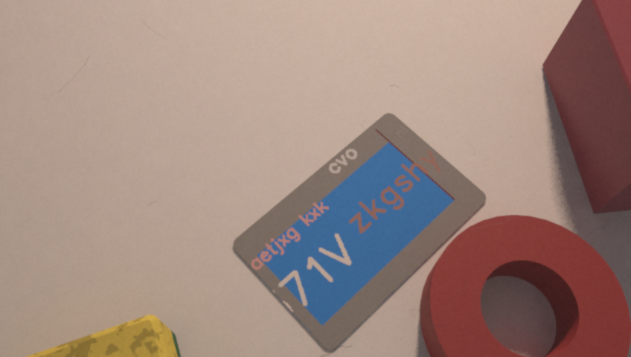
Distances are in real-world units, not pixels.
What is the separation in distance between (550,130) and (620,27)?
0.164ft

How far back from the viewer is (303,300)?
0.207 m

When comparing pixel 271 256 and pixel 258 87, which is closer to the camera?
pixel 271 256

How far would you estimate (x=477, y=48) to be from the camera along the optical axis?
258 millimetres

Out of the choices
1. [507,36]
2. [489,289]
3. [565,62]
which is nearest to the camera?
[489,289]

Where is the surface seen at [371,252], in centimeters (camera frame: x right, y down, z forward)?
(2.1, 2.7, 21.5)

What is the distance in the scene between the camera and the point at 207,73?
24.9 centimetres

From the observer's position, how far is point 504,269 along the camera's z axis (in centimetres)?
20.5

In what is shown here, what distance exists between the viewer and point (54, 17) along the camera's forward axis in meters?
0.261

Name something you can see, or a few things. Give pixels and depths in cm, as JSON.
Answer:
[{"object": "card", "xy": [358, 228], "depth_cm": 21.9}]

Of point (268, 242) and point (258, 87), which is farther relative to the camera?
point (258, 87)

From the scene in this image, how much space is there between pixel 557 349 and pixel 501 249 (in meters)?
0.037

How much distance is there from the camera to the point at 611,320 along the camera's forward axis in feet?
0.615

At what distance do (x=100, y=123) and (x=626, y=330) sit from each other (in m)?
0.208

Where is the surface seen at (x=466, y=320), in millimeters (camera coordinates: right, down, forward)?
(49, 46, 187)

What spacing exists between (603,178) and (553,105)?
0.045 m

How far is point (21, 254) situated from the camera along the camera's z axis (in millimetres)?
213

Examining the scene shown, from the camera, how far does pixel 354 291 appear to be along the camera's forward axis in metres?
0.209
